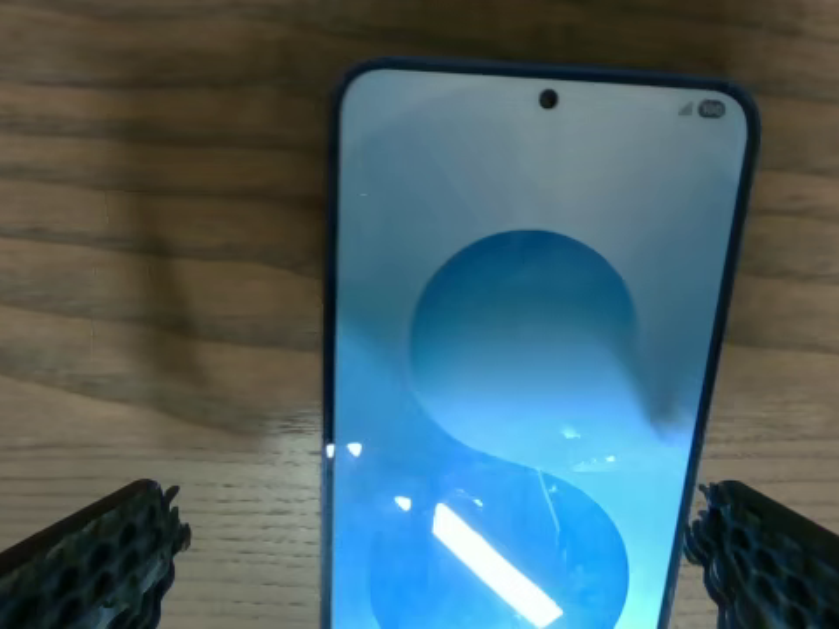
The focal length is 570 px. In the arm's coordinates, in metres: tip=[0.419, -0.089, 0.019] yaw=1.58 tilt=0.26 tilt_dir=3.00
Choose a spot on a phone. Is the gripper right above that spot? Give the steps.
Phone: pixel (540, 184)
Spot straight below the gripper: (422, 470)
Gap right in the picture ≈ 0.020 m
Gap up in the picture ≈ 0.055 m
Picture right, in the arm's axes = (cos(yaw), sin(yaw)) = (cos(1.58), sin(1.58)) = (-0.009, 1.000)
Picture up, in the arm's axes = (-sin(yaw), cos(yaw)) = (-1.000, -0.009)
Move = gap right × picture right + gap up × picture up = 0.020 × (-0.009, 1.000) + 0.055 × (-1.000, -0.009) = (-0.055, 0.020) m
New position = tip + move = (0.419, -0.089) + (-0.055, 0.020) = (0.364, -0.069) m
Distance to move = √((-0.055)² + 0.020²) = 0.059 m
Lined up (within 0.02 m)? 0.059 ≥ 0.02, so no
